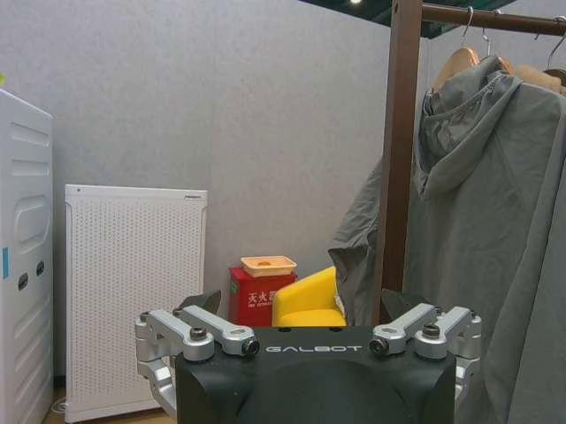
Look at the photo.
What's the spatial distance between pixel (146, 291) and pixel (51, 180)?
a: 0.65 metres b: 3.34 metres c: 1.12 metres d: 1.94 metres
a
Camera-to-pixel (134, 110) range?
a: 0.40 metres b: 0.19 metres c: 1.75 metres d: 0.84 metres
c
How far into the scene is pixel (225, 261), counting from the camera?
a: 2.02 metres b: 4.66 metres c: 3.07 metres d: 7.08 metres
a
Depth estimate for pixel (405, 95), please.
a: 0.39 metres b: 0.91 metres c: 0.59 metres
c
